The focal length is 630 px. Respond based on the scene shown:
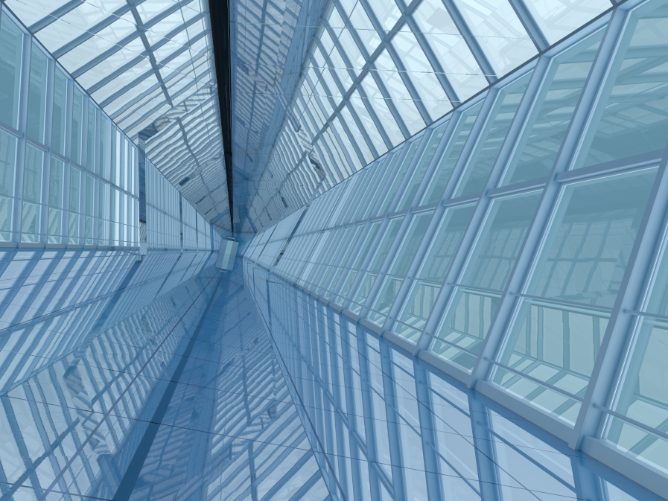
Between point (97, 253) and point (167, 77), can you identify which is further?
point (97, 253)

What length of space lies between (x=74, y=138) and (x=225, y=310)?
1040 inches

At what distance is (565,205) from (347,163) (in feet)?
59.5

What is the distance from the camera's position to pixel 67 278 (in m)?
9.24

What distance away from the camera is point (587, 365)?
118ft

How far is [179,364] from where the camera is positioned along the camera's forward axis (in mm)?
4804

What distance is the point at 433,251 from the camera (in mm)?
26095

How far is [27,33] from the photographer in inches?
532

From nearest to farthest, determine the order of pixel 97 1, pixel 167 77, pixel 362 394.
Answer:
pixel 362 394 < pixel 97 1 < pixel 167 77

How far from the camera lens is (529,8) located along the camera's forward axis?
723 cm

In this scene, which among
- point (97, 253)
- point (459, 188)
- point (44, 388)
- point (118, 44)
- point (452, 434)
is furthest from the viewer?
point (459, 188)

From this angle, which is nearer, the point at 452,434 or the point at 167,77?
the point at 452,434

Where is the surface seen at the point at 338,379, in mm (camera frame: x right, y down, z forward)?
(39, 975, 5631)

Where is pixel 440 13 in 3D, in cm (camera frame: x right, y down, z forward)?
(134, -286, 743)

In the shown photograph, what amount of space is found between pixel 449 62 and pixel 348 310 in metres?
6.28

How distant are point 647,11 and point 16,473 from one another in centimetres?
4961

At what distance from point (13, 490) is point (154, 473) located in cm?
52

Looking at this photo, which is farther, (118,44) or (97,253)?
(97,253)

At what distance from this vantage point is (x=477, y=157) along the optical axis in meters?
30.9

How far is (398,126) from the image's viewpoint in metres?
15.1

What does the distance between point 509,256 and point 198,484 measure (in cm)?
2936

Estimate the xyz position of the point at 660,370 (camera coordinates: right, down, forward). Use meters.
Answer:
(18.58, 6.47, 39.46)

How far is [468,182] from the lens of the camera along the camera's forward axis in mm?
29532
